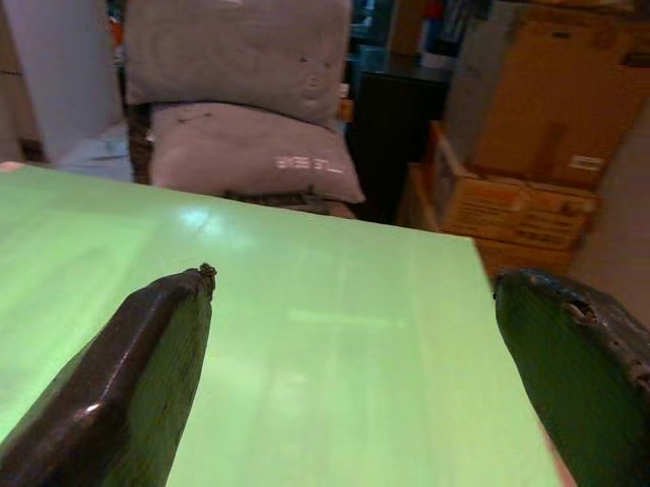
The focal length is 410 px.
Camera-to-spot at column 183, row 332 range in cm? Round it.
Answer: 8 cm
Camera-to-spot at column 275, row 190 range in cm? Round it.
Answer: 78 cm
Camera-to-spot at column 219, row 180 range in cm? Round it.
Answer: 76 cm
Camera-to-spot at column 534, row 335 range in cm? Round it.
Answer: 9 cm
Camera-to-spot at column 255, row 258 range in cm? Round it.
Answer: 41 cm
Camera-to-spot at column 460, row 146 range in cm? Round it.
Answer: 93 cm
